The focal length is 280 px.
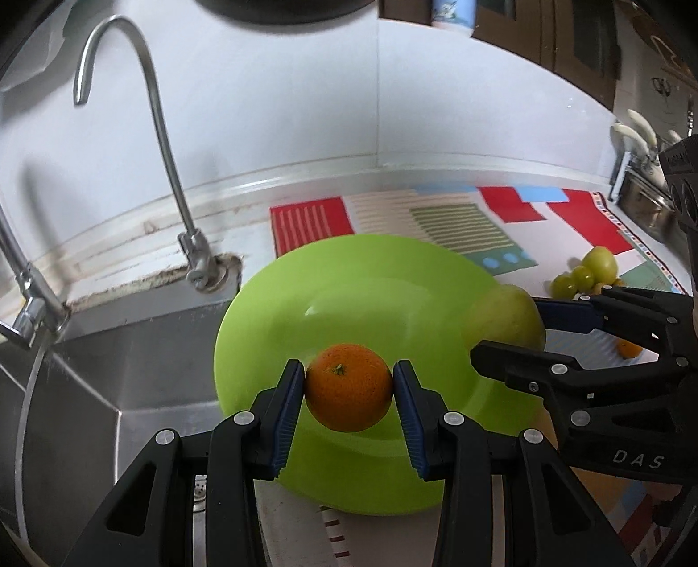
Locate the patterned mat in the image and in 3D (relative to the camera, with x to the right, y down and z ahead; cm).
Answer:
[485,218], at (18.0, -8.8, 32.3)

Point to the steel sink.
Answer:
[106, 351]

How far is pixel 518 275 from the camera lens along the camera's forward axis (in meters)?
0.243

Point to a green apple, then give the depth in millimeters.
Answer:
[508, 316], 115 millimeters

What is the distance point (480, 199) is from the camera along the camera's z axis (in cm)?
35.1

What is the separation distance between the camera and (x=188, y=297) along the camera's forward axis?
25.3 centimetres

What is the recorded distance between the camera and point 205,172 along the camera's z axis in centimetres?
27.8

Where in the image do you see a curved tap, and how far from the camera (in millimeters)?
[164, 142], 164 millimeters

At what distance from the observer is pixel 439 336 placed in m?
0.187

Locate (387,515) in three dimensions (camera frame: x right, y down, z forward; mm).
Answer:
(18, 107, 92)

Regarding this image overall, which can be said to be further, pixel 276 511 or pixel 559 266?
pixel 559 266

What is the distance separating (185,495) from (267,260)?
236mm

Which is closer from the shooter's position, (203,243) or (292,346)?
(292,346)

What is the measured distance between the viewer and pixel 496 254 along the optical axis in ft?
0.876

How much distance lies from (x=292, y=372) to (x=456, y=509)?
0.079 meters

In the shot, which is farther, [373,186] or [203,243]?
[373,186]

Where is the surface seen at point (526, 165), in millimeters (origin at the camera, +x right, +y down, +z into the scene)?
(316, -216, 382)

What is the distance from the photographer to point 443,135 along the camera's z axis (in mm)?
326

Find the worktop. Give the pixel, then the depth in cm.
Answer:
(245,231), 30.9 cm

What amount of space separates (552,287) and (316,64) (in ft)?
1.111

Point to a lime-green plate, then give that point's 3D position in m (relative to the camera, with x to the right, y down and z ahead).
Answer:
[352,289], at (0.003, 0.005, 0.220)

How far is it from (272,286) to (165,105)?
0.814 ft

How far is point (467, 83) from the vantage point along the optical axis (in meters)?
0.275
